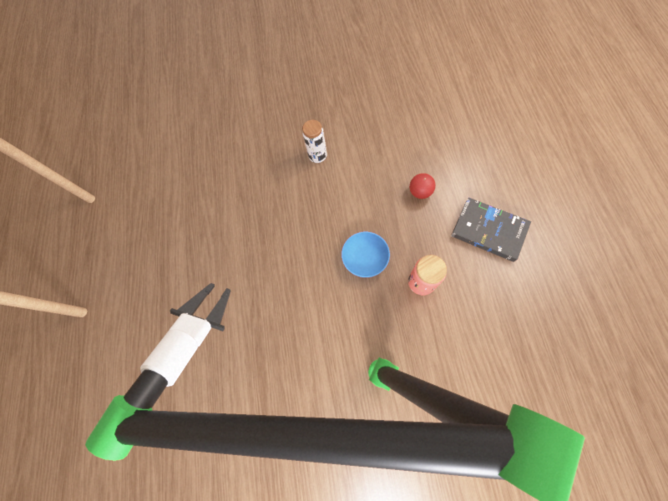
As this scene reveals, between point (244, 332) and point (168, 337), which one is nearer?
point (168, 337)

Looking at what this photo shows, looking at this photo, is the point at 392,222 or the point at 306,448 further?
the point at 392,222

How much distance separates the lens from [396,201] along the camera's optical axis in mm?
1012

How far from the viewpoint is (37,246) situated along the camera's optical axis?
1060mm

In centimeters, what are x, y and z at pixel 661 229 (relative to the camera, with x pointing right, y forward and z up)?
(91.1, 92.2, 5.9)

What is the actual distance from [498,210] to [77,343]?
1.266 metres

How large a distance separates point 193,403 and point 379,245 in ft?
2.160

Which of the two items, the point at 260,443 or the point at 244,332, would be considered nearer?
the point at 260,443

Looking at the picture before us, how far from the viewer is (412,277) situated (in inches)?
33.81

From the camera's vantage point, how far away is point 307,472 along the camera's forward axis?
0.802 m

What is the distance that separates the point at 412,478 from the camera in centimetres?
78.2

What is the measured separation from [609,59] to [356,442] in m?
1.469

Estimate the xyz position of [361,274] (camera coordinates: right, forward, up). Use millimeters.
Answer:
(76, 929, -67)

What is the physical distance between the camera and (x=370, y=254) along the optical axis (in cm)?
96.1

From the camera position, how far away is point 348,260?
0.952 metres

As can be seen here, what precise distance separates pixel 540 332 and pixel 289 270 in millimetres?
693

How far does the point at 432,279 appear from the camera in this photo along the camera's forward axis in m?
0.785
